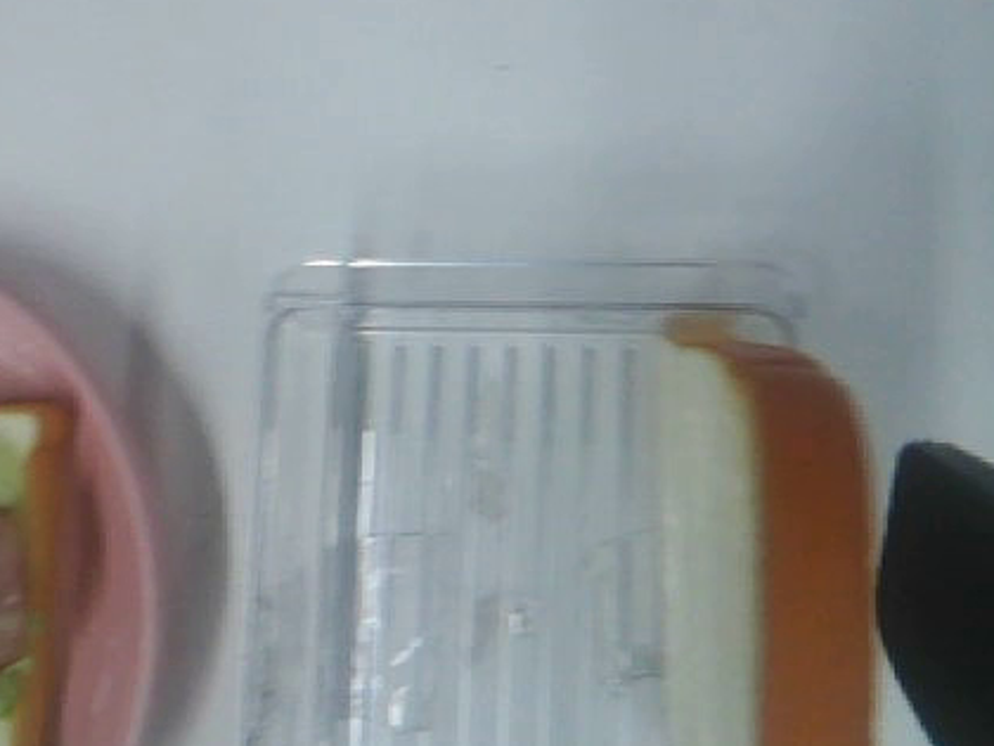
<question>I'm aiming for the bread slice at pixel [763, 574]: left or right from here? Reply in plain English.</question>
<answer>The answer is right.</answer>
<question>Say whether I should move up or down, in my camera's view, to point at the bread slice at pixel [763, 574]. Reply in plain English.</question>
<answer>Down, toward the bread slice at pixel [763, 574].</answer>
<question>how far away is the bread slice at pixel [763, 574] from the camera in this shot
I need it in centimetres. Reply in plain English.</question>
<answer>Looks like 20.0 centimetres.</answer>
